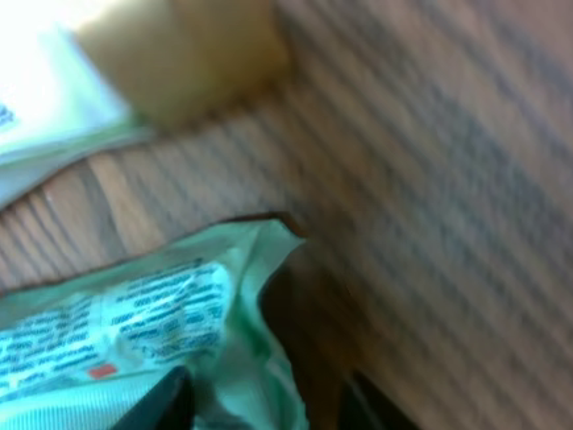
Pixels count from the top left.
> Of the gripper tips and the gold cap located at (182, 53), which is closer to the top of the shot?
the gold cap located at (182, 53)
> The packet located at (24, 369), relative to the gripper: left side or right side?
left
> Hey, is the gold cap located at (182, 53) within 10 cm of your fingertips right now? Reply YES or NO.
YES
